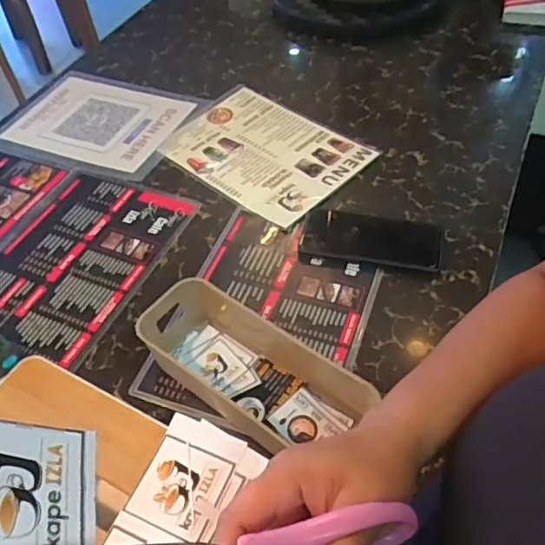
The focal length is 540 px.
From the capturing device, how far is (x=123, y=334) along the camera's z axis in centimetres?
62.3

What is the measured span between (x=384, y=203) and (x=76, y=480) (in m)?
0.601

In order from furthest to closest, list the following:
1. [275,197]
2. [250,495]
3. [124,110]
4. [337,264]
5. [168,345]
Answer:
1. [124,110]
2. [275,197]
3. [337,264]
4. [168,345]
5. [250,495]

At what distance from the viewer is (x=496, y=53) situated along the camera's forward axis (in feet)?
3.392

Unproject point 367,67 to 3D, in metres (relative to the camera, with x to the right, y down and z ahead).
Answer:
(0.178, -0.383, 1.010)

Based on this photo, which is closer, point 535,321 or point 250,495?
point 250,495

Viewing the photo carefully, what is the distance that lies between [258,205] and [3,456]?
57.8cm

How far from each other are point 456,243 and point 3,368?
1.817ft

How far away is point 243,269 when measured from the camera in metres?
0.677

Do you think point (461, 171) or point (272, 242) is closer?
point (272, 242)

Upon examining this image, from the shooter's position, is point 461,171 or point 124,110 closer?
point 461,171

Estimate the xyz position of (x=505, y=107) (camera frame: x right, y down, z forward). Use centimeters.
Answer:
(38.7, -27.5, 89.9)

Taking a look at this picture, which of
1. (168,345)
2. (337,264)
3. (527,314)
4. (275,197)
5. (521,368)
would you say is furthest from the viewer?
(275,197)

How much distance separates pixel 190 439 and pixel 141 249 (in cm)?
38.9

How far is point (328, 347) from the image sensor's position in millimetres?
596

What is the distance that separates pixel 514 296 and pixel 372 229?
0.336 metres

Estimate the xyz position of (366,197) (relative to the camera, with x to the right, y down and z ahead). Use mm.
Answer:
(131, -105, 752)

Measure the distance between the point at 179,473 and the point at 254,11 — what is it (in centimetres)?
121.2

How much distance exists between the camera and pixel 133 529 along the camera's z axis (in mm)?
339

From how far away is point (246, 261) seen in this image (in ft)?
2.240

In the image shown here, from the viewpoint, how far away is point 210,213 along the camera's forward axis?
0.743 m

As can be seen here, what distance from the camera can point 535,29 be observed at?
110.2 cm

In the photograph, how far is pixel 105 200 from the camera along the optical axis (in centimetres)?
78.7
